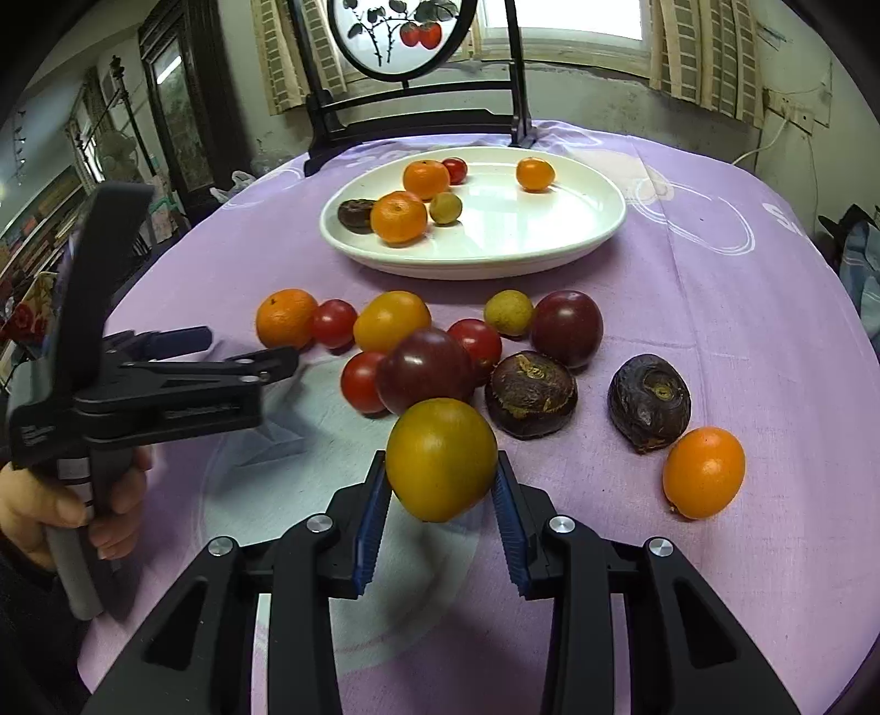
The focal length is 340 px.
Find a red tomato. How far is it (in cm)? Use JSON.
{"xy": [478, 339], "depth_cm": 15.8}
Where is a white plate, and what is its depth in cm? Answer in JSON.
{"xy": [509, 229], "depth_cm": 24.8}
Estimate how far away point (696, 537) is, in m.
0.105
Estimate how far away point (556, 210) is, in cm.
26.0
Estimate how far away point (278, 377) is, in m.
0.166
